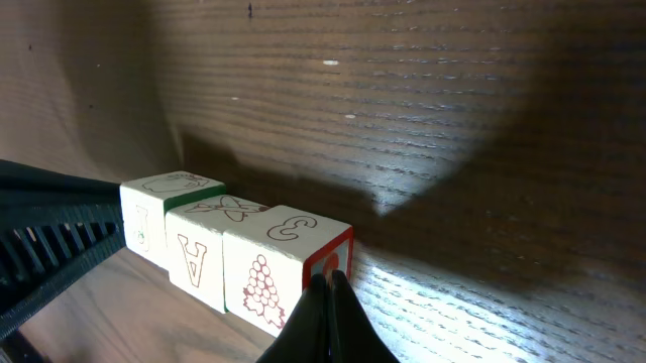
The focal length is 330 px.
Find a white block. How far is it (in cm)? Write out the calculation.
Pixel: (198, 221)
Edges: (184, 290), (223, 196)
Apparent size = √((223 - 184)² + (290 - 196)²) = 102 px
True size ≈ 3.6 cm
Depth = focal length × true size / apparent size = 330 × 3.6 / 102 = 11.6 cm
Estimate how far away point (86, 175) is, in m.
0.211
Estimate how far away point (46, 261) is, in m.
0.130
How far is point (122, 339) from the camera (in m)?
0.233
